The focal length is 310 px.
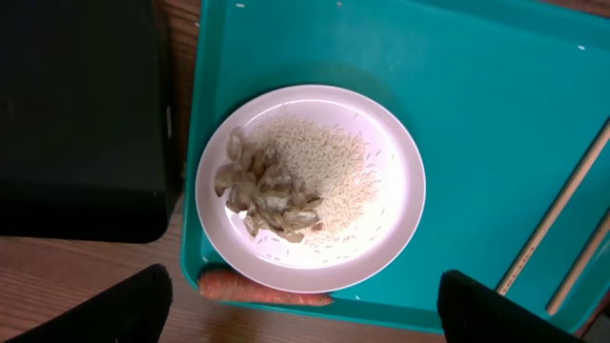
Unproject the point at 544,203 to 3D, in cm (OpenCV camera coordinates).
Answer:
(21.9, 2.9, 28.0)

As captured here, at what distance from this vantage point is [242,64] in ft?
0.759

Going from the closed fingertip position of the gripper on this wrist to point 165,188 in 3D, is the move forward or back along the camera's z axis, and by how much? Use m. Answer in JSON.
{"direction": "forward", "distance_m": 0.133}

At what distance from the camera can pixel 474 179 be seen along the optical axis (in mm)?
270

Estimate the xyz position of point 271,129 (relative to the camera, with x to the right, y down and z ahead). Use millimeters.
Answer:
(-27, -33, 239)

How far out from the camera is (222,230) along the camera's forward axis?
0.269 meters

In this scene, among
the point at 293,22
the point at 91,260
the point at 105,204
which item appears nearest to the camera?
the point at 293,22

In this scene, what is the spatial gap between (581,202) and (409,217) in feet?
0.543

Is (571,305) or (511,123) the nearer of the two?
(511,123)

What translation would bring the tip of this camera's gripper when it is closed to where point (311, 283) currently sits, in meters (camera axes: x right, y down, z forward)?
(0.006, 0.070, 0.194)

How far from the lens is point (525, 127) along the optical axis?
25.5cm

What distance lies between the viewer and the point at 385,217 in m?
0.278

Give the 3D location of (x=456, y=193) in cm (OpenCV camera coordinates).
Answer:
(13.4, 1.9, 27.5)

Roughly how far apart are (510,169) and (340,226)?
0.156 m

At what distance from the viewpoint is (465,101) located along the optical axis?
0.807 feet

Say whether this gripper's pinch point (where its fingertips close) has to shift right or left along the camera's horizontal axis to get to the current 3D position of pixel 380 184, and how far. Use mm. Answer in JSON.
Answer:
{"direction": "right", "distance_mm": 65}

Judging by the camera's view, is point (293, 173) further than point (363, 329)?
No

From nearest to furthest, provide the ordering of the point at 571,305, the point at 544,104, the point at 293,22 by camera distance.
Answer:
1. the point at 293,22
2. the point at 544,104
3. the point at 571,305

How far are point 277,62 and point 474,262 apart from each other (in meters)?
0.263

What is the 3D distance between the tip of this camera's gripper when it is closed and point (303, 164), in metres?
0.155

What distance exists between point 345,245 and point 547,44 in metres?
0.228

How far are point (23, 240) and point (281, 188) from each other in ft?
0.821

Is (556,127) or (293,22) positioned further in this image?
(556,127)

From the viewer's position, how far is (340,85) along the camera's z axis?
0.783ft

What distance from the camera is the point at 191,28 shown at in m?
0.224

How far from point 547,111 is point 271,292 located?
0.929ft

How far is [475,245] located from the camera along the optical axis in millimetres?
295
